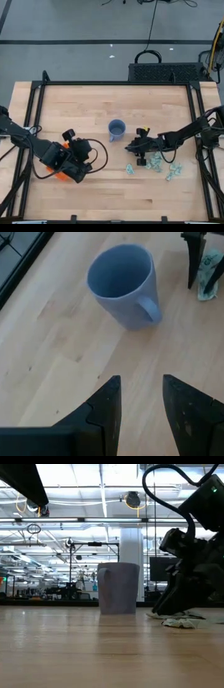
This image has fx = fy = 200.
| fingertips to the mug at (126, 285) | 0.232 m |
